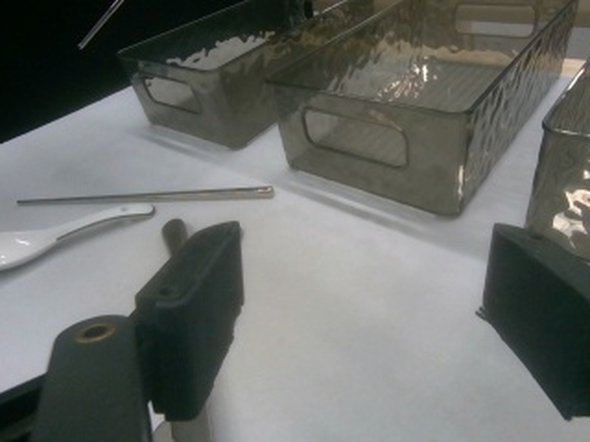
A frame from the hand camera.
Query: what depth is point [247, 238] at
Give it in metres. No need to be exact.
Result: 0.28 metres
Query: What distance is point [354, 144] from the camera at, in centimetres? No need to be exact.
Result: 28 centimetres
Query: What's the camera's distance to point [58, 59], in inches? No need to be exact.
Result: 24 inches
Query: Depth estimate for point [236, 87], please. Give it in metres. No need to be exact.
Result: 0.35 metres
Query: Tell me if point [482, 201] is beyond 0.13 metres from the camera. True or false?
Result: true
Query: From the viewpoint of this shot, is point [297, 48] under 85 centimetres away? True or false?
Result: true
